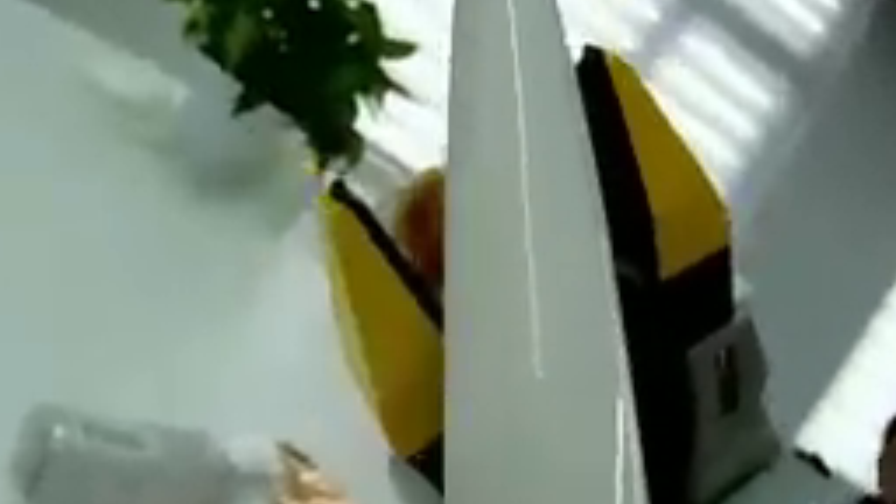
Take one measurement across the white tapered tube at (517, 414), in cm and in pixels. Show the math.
Real span: about 2.4 cm
Endpoints: (445, 416), (630, 411)
Span in the image = sqrt((630 - 445)^2 + (416 - 411)^2) = 185 px
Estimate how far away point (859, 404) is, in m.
2.552
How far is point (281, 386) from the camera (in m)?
0.450
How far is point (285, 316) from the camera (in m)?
0.601
